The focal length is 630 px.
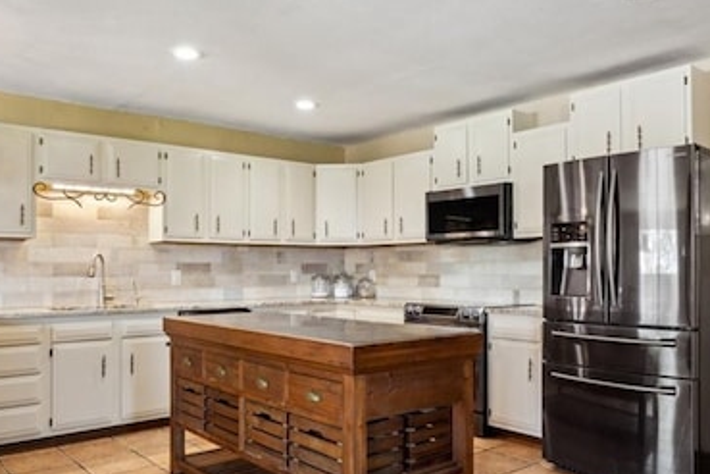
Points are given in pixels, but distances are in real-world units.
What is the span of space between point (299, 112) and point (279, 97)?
17.9 inches

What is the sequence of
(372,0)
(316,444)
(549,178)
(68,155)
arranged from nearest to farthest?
(316,444)
(372,0)
(549,178)
(68,155)

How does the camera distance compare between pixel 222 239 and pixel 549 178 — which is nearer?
pixel 549 178

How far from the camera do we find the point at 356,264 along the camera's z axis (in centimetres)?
636

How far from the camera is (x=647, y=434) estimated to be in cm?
316

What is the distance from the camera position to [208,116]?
520 centimetres

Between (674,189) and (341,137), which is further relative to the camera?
(341,137)

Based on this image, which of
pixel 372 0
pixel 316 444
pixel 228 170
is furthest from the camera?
pixel 228 170

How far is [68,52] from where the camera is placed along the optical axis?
369 centimetres

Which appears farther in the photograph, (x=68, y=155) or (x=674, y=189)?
(x=68, y=155)

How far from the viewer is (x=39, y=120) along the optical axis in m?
4.59

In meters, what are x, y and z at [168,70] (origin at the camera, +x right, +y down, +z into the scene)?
(-1.18, -1.04, 4.03)

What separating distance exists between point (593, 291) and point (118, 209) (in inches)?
140

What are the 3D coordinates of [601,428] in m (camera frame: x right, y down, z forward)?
(1.32, 1.03, 3.35)

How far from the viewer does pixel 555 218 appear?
11.9ft

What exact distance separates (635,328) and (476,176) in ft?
6.23

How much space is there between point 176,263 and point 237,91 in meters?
1.59

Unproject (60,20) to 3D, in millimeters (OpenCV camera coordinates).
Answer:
(-1489, -1087, 3230)

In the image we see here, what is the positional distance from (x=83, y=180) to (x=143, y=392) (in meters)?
1.58

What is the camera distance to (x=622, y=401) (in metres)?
3.26

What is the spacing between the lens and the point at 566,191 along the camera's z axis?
3.58 meters

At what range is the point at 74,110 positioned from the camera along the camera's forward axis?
15.6 feet

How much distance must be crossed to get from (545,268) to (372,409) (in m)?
1.72
